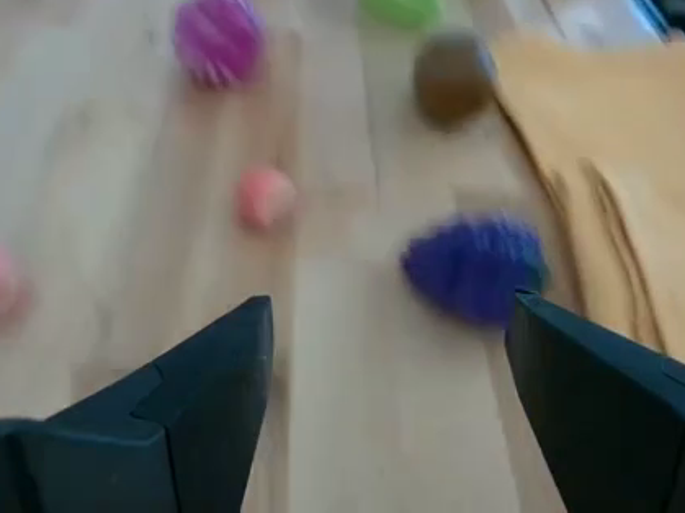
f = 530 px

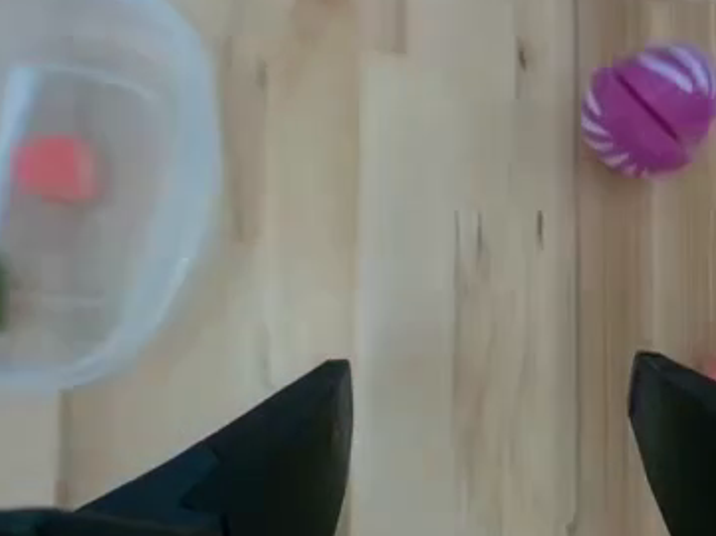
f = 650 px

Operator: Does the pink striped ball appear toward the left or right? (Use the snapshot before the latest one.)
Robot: left
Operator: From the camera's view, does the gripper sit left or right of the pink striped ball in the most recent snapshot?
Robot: left
